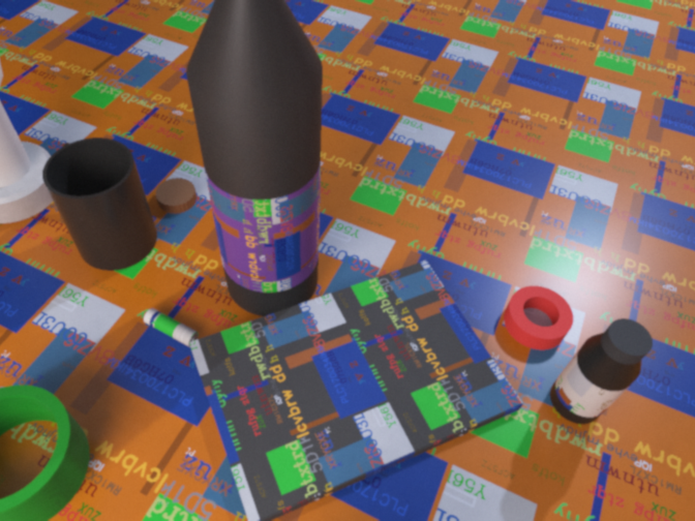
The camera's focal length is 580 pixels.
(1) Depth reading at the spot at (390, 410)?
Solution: 46.9 centimeters.
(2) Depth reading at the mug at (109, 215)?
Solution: 49.7 centimeters.
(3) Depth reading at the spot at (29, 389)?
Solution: 42.4 centimeters.
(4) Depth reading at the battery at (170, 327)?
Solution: 50.2 centimeters.
